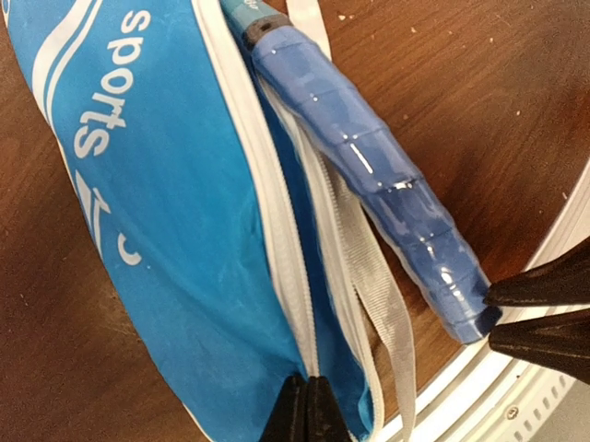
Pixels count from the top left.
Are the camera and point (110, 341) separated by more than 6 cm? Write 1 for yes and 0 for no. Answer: 1
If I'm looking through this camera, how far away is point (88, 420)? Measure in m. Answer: 0.129 m
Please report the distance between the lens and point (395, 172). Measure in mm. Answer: 109 mm
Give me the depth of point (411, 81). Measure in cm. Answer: 15.0 cm
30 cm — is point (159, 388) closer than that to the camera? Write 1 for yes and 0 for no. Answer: 1
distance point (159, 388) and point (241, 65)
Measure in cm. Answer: 15.4 cm
